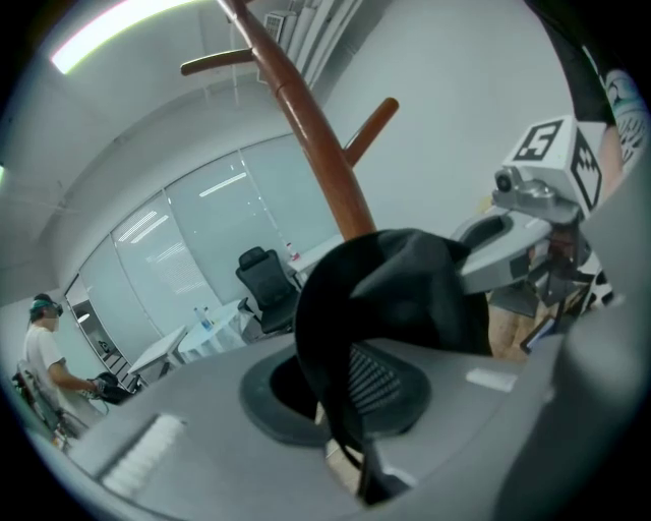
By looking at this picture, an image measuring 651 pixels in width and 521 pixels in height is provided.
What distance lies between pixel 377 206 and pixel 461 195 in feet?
3.655

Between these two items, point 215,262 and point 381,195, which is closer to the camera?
point 215,262

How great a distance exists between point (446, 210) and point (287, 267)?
1952 millimetres

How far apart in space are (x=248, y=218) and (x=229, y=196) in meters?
0.362

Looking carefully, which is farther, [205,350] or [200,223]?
[200,223]

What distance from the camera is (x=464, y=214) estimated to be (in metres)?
1.149

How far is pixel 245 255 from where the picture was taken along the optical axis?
1579 mm

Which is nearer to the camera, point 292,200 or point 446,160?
point 446,160

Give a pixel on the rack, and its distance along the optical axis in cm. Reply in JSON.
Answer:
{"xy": [315, 142], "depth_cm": 10.7}

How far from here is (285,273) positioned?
6.326 feet

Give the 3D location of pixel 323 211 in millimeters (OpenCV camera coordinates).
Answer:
(-47, -652, 2116)

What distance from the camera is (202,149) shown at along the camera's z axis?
1.368 metres

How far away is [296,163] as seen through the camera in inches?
74.65

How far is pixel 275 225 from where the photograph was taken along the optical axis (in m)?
1.863

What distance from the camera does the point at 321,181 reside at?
0.119m

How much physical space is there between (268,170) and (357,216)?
2118 millimetres

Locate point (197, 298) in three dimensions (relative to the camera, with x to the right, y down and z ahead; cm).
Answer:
(-159.7, 51.5, 152.6)

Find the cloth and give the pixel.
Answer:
(387, 294)

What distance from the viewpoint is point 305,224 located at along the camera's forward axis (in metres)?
2.024
